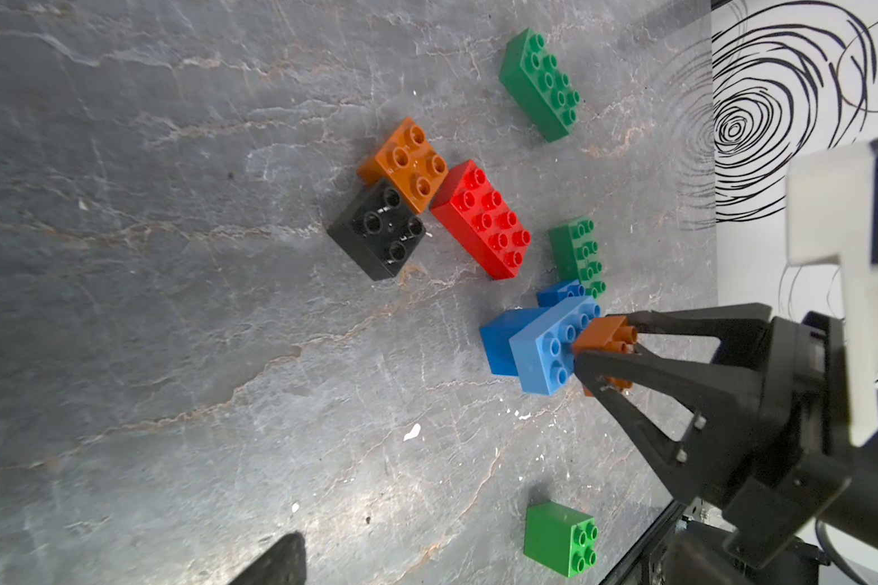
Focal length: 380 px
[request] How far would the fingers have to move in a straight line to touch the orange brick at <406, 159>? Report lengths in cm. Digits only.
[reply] 15.8
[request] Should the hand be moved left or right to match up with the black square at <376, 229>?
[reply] left
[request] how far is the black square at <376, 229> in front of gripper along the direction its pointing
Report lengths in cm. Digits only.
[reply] 10.8
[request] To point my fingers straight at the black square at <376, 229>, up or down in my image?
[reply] up
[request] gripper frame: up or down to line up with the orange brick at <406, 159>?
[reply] up
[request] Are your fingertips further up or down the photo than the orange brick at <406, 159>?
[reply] down
